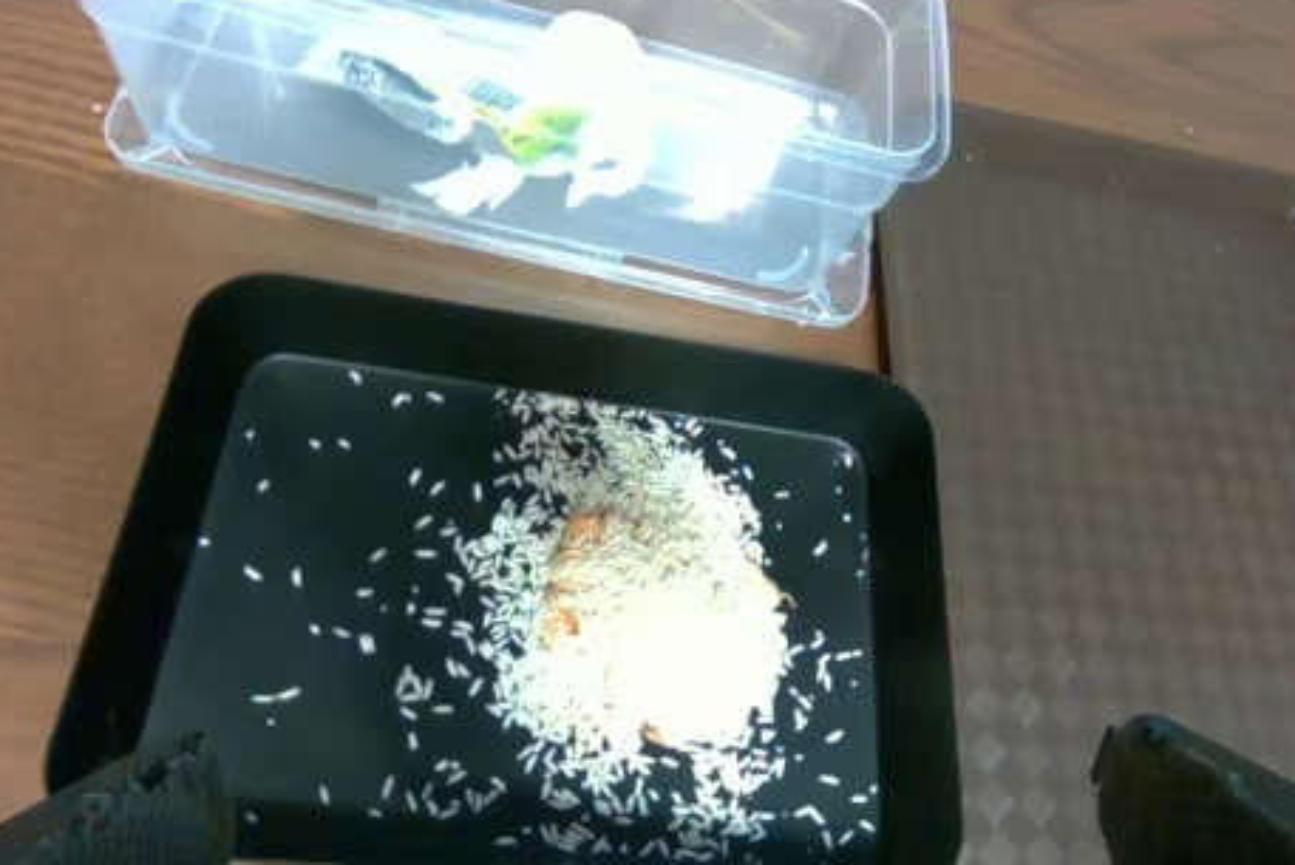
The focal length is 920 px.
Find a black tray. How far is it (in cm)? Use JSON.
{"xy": [304, 350], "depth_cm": 34.9}
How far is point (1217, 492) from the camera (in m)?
0.42
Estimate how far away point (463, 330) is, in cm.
34.3
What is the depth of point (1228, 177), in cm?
50.8
